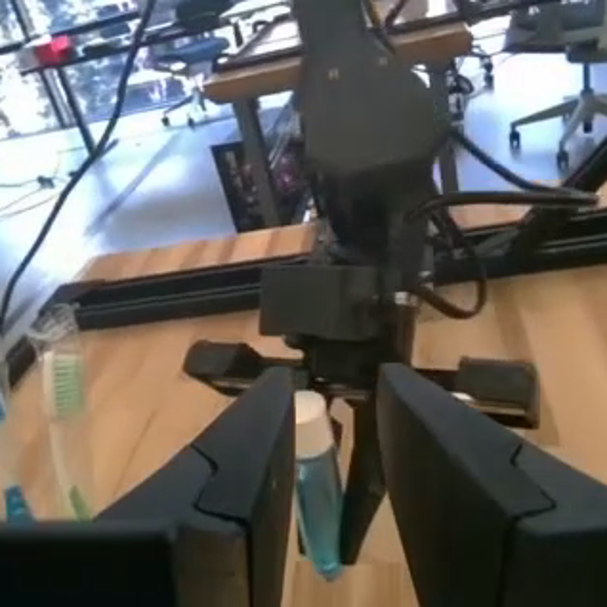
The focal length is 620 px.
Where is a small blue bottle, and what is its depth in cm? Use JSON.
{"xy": [321, 491], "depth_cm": 28.7}
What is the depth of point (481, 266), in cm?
57.3
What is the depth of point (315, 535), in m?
0.29
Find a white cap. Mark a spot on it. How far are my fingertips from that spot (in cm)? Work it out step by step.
Where the fingertips would meet: pixel (341, 377), depth ≈ 11.0 cm
White cap: pixel (312, 436), depth ≈ 28.5 cm
Ahead = object depth − fingertip depth = 28.5 − 11.0 = 17.5 cm
Right of the fingertips ≈ 0.3 cm
Down from the fingertips ≈ 5.8 cm
Distance = √(ahead² + right² + down²) = √(17.5² + 0.3² + 5.8²) = 18.4 cm
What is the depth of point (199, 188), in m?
3.34
